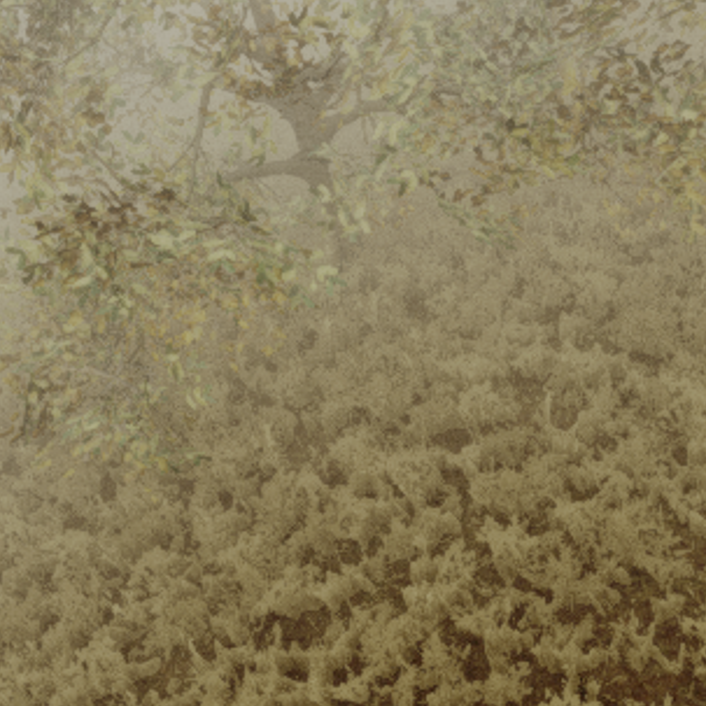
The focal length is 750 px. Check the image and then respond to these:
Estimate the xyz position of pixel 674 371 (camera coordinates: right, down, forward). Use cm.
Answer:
(339, 16, 814)

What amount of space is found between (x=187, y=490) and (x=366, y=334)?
315 centimetres

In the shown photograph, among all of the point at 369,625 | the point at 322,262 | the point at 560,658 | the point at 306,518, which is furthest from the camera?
the point at 322,262

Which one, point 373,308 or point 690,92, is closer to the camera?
point 690,92

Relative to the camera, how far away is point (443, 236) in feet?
36.0

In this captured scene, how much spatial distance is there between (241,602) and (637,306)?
18.3ft

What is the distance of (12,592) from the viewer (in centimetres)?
848

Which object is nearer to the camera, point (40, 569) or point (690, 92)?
point (690, 92)

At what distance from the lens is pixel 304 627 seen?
24.3ft

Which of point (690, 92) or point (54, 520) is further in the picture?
point (54, 520)

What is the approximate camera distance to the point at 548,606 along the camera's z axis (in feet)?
21.2

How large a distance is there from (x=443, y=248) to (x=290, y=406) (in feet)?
11.1

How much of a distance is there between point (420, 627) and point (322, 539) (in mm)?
1415

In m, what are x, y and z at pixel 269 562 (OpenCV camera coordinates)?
(-0.91, 2.17, 8.07)

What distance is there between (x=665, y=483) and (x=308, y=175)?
19.3ft

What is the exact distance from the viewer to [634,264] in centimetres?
1003

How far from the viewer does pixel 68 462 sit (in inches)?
357

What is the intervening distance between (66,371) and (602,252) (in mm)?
6577

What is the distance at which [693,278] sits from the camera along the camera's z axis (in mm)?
9539

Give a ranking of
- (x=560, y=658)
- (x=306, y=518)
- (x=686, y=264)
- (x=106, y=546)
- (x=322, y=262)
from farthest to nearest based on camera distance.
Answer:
(x=322, y=262)
(x=686, y=264)
(x=106, y=546)
(x=306, y=518)
(x=560, y=658)

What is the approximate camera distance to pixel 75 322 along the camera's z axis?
19.0ft

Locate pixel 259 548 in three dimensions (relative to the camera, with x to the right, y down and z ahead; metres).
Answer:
(-1.00, 2.00, 7.98)

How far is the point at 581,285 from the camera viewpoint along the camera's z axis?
934cm
